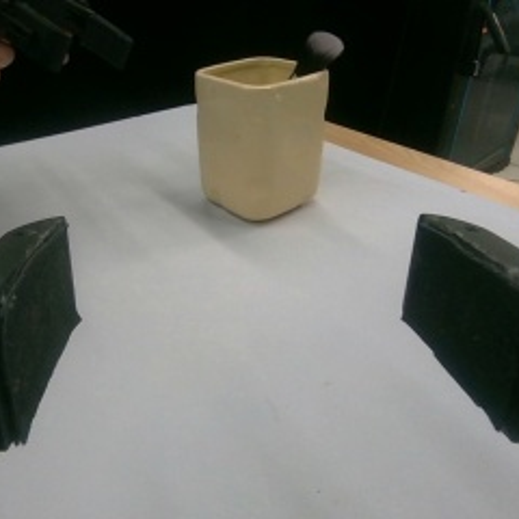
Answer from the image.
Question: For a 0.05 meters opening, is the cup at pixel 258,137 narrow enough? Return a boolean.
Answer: False

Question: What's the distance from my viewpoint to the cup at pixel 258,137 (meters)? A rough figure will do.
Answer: 0.34

